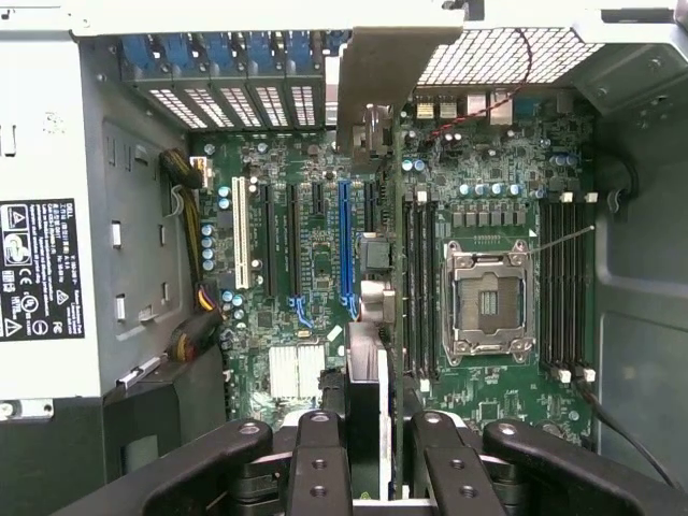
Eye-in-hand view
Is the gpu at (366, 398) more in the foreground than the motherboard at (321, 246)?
yes
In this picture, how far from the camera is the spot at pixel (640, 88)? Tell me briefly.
25.4 cm.
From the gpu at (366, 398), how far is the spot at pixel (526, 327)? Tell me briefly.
Looks like 27.4 cm.
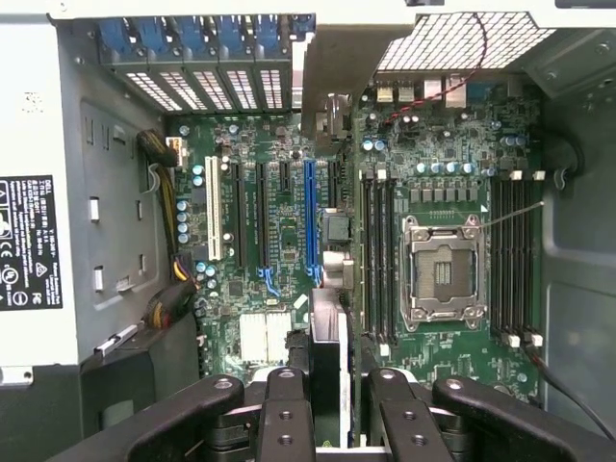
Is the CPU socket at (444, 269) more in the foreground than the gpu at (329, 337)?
no
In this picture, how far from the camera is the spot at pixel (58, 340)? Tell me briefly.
18.3 cm.
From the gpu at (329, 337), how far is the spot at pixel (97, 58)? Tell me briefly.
Looks like 20.5 cm.
